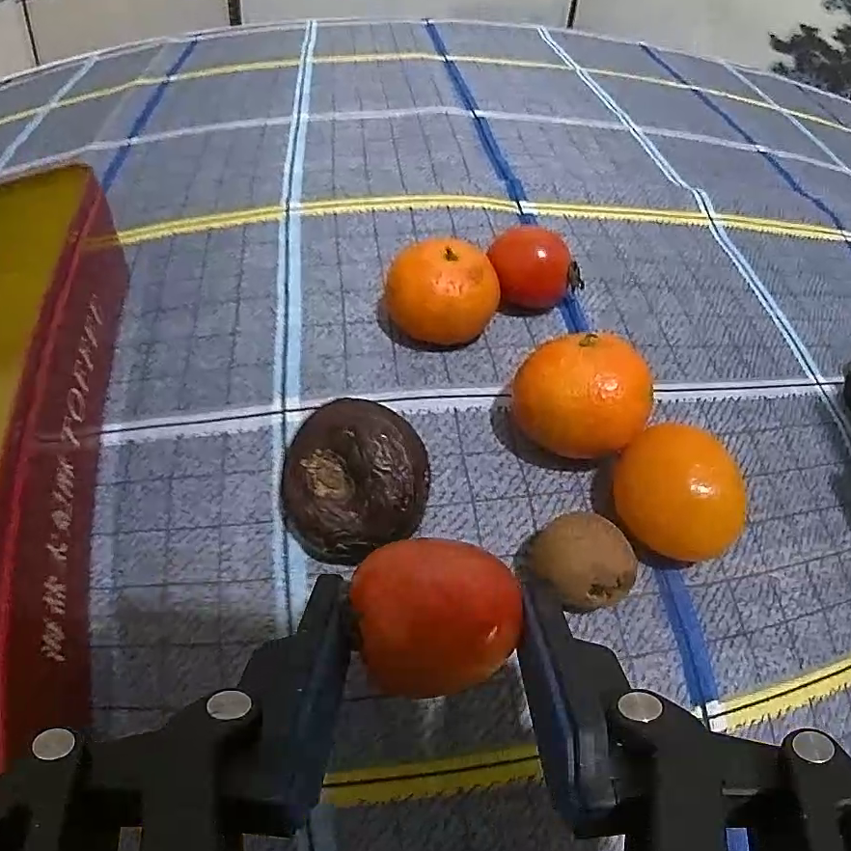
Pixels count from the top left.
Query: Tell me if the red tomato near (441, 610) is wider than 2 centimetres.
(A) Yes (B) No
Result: (A) Yes
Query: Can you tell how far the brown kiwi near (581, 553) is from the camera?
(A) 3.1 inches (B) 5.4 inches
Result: (B) 5.4 inches
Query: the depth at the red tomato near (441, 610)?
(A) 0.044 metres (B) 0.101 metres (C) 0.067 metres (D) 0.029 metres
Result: (B) 0.101 metres
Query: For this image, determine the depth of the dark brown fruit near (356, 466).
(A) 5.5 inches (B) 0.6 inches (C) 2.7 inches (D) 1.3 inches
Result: (A) 5.5 inches
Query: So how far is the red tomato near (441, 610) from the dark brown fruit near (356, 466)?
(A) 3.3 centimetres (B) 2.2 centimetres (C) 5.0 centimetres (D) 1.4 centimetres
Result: (C) 5.0 centimetres
